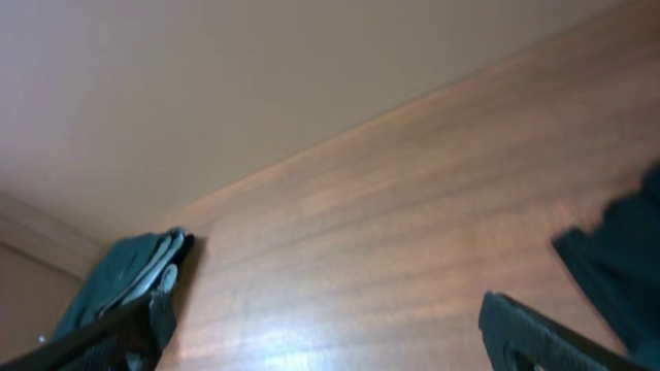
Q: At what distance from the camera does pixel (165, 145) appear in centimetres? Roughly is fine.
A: 69 cm.
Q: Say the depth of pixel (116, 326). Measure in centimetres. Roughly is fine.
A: 7 cm.
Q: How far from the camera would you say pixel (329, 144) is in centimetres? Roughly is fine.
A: 65 cm.
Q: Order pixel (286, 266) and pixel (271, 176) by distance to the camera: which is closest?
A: Pixel (286, 266).
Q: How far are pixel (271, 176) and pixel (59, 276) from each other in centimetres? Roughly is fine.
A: 68 cm.
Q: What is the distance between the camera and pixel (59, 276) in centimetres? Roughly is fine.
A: 89 cm.
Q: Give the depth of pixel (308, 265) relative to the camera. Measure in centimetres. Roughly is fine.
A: 49 cm.
